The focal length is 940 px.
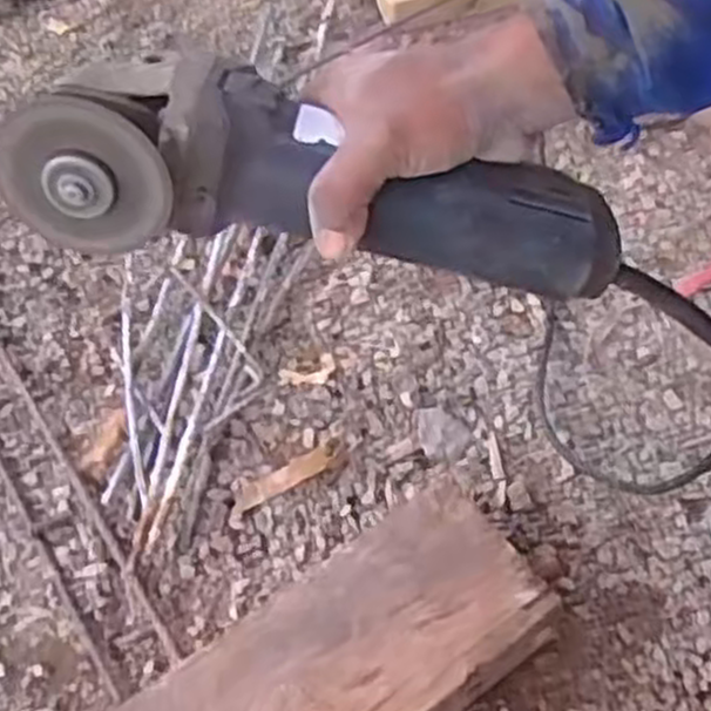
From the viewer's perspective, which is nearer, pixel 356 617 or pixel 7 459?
pixel 356 617

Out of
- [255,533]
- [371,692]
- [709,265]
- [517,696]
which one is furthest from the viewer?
[709,265]

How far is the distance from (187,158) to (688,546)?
384 millimetres

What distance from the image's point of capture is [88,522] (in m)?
0.597

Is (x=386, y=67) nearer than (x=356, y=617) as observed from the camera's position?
Yes

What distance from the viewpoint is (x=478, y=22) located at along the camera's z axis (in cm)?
89.8

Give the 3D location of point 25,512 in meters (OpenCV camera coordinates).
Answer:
(-0.215, 0.101, 0.608)

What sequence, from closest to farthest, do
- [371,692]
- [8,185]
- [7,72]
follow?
[8,185] → [371,692] → [7,72]

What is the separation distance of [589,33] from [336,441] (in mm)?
328

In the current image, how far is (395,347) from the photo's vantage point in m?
0.669

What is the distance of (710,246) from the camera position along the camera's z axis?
0.717 m

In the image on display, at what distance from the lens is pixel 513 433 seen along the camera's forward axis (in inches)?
24.76

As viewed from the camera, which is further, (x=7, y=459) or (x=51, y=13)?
(x=51, y=13)

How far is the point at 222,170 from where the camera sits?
0.402 m

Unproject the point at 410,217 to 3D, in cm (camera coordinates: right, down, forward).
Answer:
(2.4, -6.2, 41.8)

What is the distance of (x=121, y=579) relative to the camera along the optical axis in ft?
1.883

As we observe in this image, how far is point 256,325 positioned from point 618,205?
0.302m

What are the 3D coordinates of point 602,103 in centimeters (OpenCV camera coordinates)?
(10.3, -10.5, 39.3)

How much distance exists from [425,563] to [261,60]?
0.559 meters

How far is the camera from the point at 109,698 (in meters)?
0.542

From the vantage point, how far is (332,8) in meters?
0.914

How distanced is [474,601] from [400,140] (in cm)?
25.4

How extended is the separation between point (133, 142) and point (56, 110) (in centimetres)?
3.2
